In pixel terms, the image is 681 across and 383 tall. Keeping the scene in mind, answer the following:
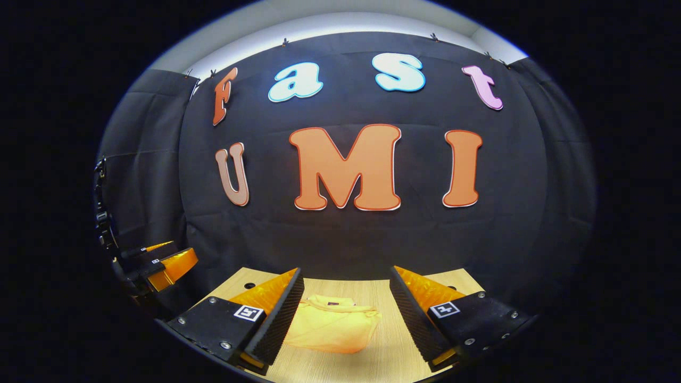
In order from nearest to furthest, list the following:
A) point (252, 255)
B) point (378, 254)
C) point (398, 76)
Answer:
1. point (398, 76)
2. point (378, 254)
3. point (252, 255)

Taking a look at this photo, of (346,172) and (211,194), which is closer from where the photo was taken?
(346,172)

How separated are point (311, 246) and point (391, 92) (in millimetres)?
701

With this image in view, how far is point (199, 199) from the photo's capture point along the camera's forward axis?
65.8cm

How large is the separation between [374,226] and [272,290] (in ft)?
1.667

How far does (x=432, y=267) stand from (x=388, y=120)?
0.677 m

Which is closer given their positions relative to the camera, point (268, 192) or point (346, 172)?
point (346, 172)

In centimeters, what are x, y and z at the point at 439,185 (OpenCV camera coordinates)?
(33.0, -4.1, 51.0)

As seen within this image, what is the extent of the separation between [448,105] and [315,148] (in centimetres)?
50.2

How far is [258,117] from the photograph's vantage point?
538mm

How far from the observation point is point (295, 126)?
52.6 cm

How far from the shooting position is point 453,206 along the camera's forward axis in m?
0.519

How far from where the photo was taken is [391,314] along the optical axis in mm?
434

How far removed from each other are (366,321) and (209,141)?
1.062 metres

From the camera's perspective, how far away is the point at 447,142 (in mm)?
468

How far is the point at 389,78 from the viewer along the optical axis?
1.437ft

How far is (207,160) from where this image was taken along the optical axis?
0.619 metres

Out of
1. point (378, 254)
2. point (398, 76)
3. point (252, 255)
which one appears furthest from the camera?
point (252, 255)

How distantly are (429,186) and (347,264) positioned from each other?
0.459 meters

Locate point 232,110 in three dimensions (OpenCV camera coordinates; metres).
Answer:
(-0.482, -0.426, 0.547)

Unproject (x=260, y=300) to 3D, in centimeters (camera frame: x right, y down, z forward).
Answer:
(-5.4, 7.9, 8.4)

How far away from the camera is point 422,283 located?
0.102 metres
